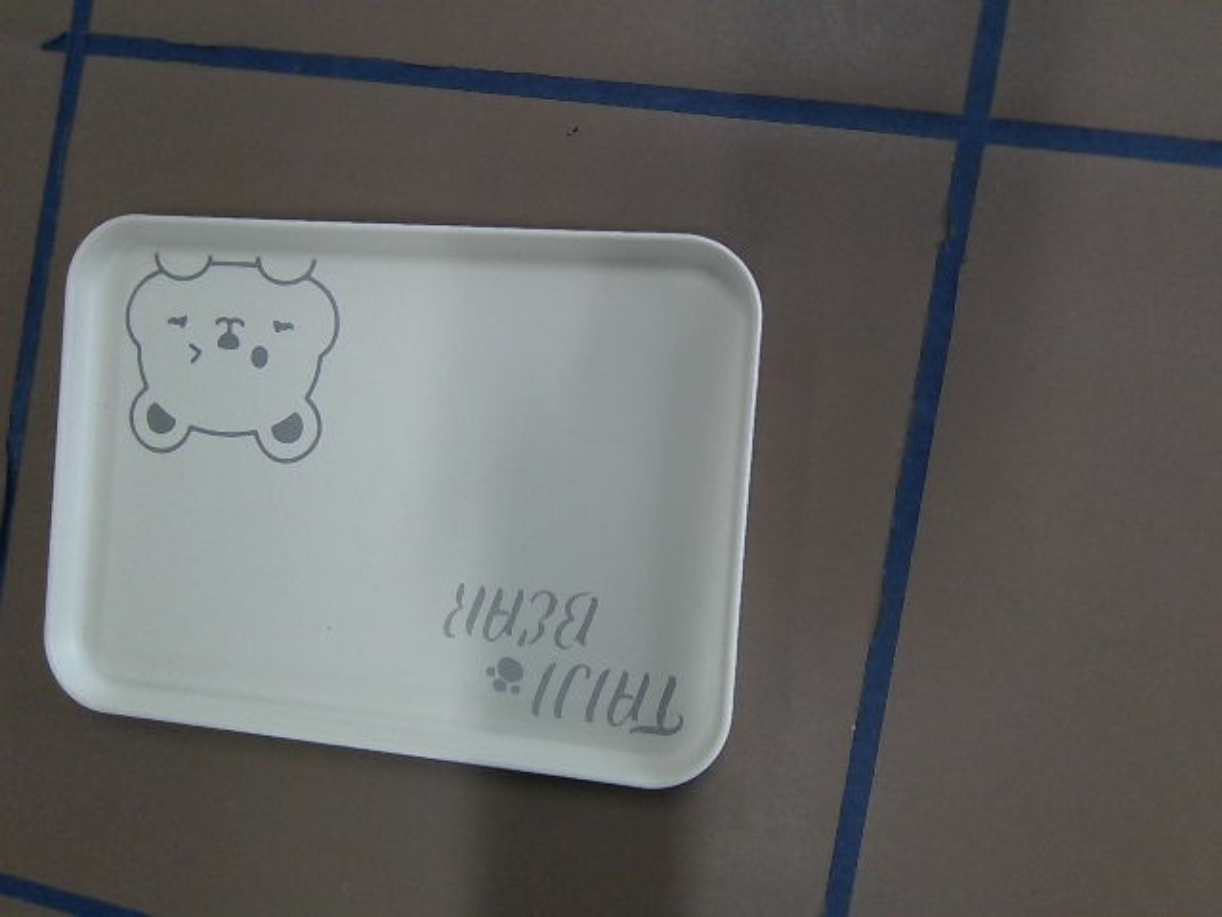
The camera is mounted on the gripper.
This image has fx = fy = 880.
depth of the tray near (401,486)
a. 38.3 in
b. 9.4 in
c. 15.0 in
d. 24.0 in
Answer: c. 15.0 in
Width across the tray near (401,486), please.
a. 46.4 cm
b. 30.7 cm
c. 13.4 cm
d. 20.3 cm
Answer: b. 30.7 cm
